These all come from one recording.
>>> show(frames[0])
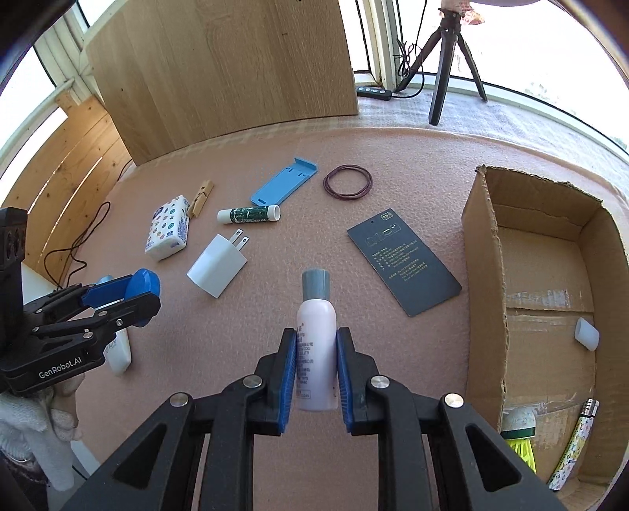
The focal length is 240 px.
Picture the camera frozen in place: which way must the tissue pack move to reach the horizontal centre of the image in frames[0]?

Right

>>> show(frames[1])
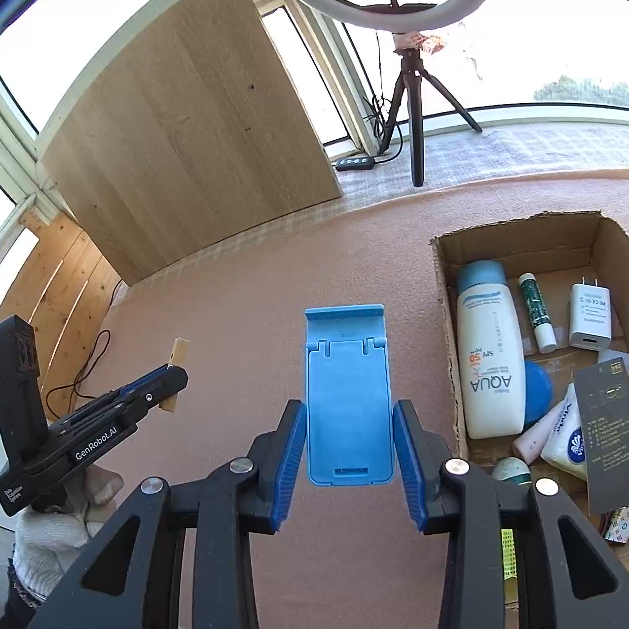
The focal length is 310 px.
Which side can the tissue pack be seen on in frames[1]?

Right

